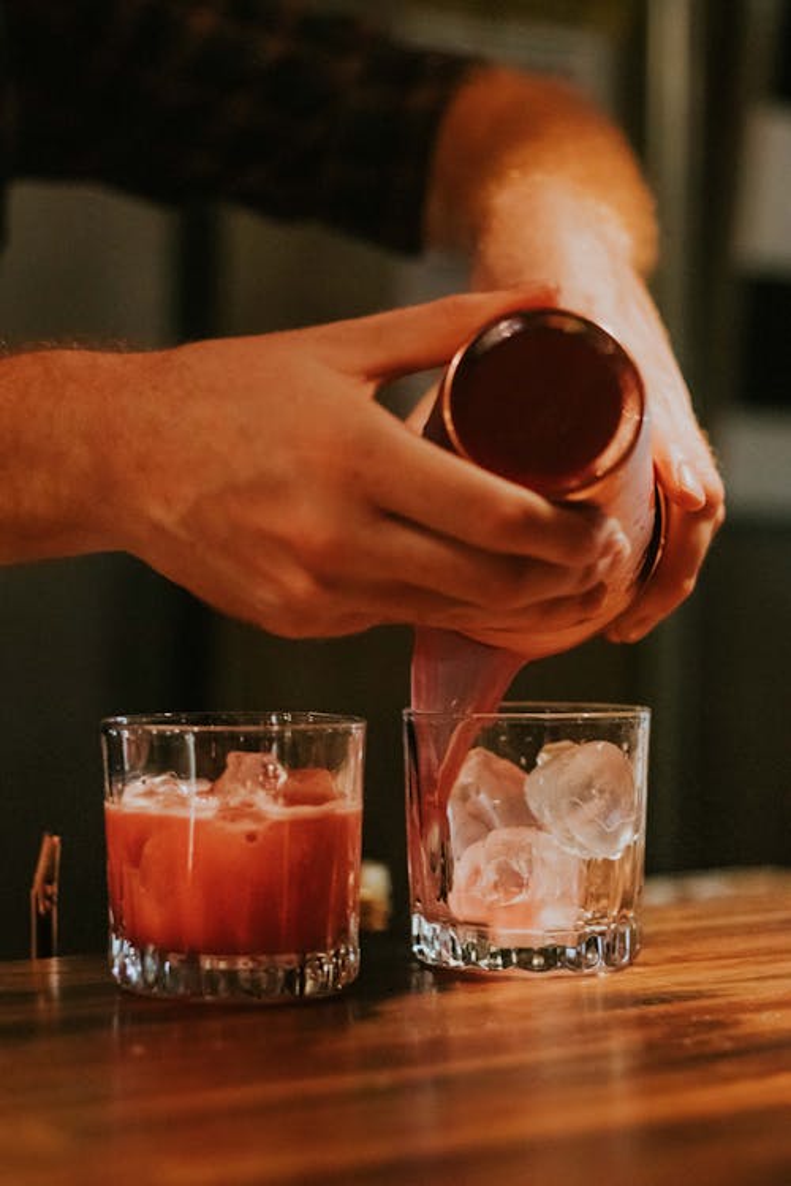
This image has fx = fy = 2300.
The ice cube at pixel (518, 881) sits 76 centimetres from the camera.
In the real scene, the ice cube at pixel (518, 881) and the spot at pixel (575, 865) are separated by 2 centimetres, point to point.
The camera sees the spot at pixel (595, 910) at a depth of 77 centimetres.
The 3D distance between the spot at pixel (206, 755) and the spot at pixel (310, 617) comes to 8 centimetres.
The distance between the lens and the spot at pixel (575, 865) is 77 centimetres.
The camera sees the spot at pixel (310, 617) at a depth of 69 centimetres.
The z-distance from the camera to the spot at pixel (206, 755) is 74 centimetres.
